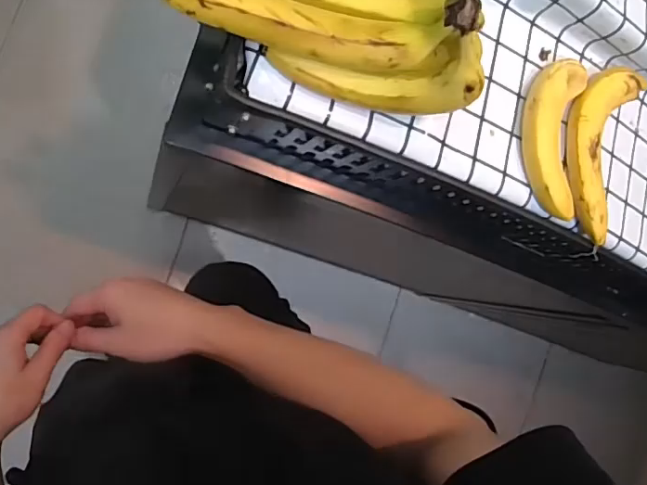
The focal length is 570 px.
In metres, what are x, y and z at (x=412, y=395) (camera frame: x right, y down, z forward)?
(0.067, 0.105, 0.392)

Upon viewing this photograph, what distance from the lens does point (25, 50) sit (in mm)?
1203

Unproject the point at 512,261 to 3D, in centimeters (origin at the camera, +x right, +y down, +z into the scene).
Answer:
(24.1, 2.4, 68.9)

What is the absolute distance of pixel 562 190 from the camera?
0.550 m

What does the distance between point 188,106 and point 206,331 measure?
0.836ft

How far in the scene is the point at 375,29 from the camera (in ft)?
1.404

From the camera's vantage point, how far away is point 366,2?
0.438 metres

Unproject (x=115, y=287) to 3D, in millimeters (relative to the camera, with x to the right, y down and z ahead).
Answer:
(-161, 36, 424)

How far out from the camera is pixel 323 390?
38.7 cm

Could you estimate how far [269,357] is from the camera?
39.9 cm

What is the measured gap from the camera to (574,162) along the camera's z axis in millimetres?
557

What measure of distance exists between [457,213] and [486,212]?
4.3 centimetres

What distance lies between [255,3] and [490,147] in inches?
10.85

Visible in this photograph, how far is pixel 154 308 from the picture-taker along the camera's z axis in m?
0.411

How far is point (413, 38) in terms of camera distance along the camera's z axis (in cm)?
42.2

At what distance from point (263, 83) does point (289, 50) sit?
4.9cm
